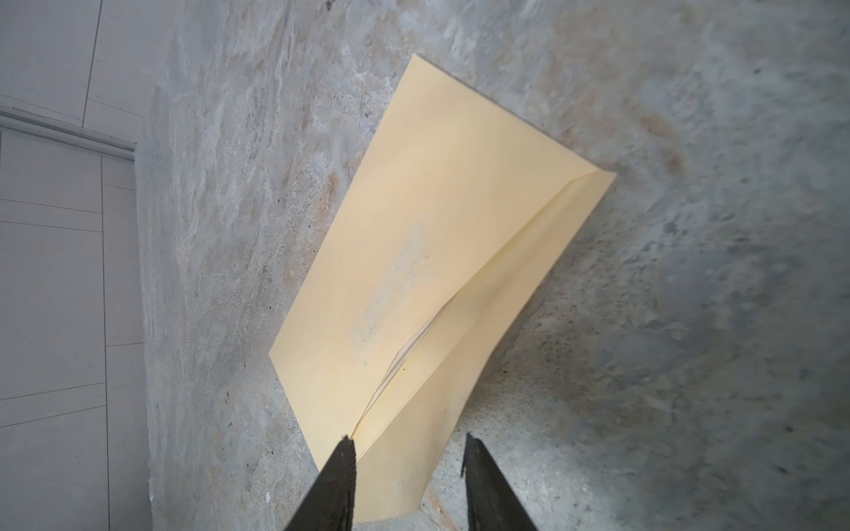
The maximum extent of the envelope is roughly 220 mm.
